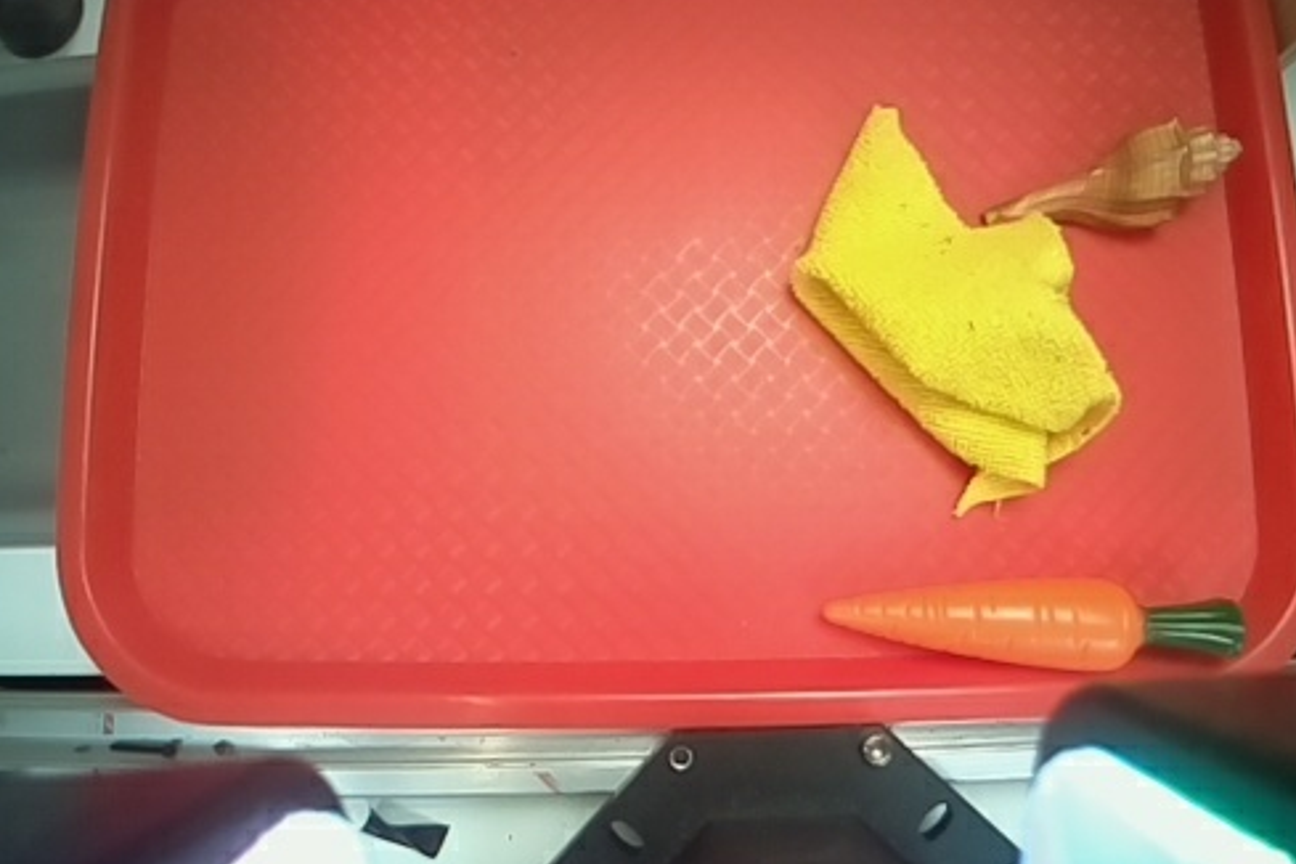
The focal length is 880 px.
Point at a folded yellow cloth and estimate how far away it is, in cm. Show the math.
Pixel: (963, 316)
Opposite edges: (848, 157), (1069, 452)
Apparent size = sqrt((1069 - 848)^2 + (452 - 157)^2) = 369 px
Actual size ≈ 12.4 cm
Distance from the camera = focal length * actual size / apparent size = 880 * 12.4 / 369 = 29.6 cm
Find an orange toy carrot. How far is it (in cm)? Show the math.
Pixel: (1021, 621)
Opposite edges: (838, 626), (1246, 626)
Apparent size = 1246 - 838 = 408 px
Actual size ≈ 13.1 cm
Distance from the camera = focal length * actual size / apparent size = 880 * 13.1 / 408 = 28.3 cm
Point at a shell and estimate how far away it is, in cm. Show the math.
Pixel: (1143, 178)
Opposite edges: (1102, 162), (1138, 230)
Apparent size = sqrt((1138 - 1102)^2 + (230 - 162)^2) = 77 px
Actual size ≈ 2.7 cm
Distance from the camera = focal length * actual size / apparent size = 880 * 2.7 / 77 = 30.9 cm
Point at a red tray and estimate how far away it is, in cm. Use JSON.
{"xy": [438, 343], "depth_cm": 29.7}
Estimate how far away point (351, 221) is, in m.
0.30
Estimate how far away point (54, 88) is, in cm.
30.3
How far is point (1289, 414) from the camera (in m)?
0.30
